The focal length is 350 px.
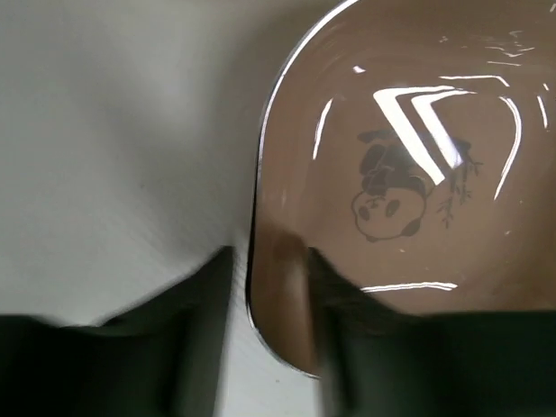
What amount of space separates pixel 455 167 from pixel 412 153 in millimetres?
21

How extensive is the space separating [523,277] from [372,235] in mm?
84

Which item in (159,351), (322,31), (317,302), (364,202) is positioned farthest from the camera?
(364,202)

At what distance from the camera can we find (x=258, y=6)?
0.12 meters

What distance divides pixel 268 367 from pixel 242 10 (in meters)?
0.16

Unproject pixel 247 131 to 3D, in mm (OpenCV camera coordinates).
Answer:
(-11, -29, 132)

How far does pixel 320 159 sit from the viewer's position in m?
0.14

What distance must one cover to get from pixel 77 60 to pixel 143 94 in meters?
0.02

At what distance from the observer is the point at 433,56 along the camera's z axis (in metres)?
0.13

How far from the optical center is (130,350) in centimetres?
4.9

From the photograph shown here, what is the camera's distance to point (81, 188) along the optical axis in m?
0.13

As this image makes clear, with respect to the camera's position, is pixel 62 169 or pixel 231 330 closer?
pixel 62 169

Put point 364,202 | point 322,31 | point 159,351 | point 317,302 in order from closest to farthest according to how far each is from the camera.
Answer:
point 159,351 < point 317,302 < point 322,31 < point 364,202

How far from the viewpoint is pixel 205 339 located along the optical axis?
0.10m

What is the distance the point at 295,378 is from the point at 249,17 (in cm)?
16.8

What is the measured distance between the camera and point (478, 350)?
0.03 meters

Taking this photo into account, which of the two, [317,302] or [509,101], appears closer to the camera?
[317,302]

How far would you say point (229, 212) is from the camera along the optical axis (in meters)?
0.14

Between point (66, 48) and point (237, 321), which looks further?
point (237, 321)

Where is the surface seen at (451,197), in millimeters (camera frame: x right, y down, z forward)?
(76, -5, 152)

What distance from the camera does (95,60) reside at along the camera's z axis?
0.12 meters

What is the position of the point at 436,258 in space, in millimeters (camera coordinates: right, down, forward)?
(74, 24, 163)

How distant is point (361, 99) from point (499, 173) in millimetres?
72
